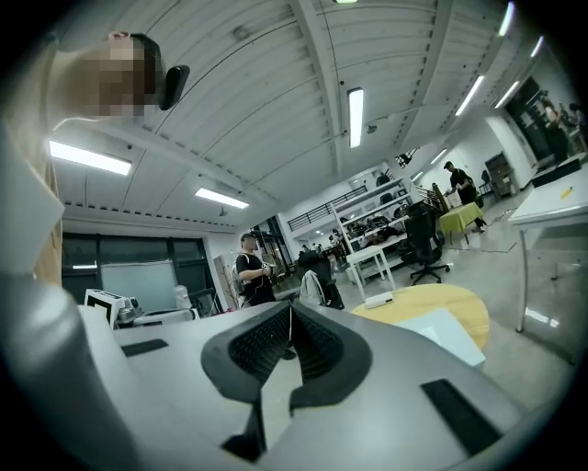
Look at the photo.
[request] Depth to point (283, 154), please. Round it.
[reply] 2.4 metres
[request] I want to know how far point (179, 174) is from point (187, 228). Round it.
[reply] 2.0 metres
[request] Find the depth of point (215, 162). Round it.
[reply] 2.0 metres
